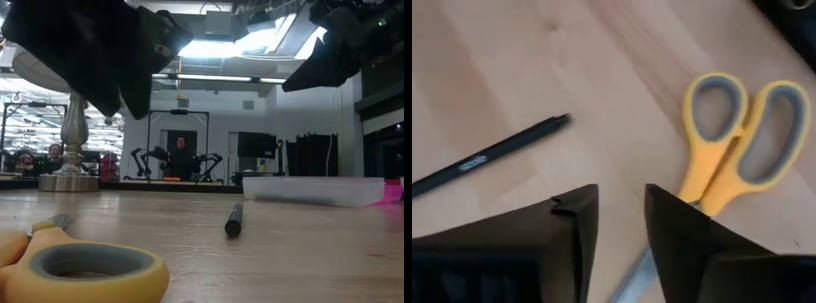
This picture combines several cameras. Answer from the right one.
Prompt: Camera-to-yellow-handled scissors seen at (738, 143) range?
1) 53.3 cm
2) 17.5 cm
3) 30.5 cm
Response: 2)

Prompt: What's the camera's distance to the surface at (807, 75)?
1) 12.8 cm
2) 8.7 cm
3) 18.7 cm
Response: 3)

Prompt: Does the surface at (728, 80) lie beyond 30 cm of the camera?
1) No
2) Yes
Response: 1)

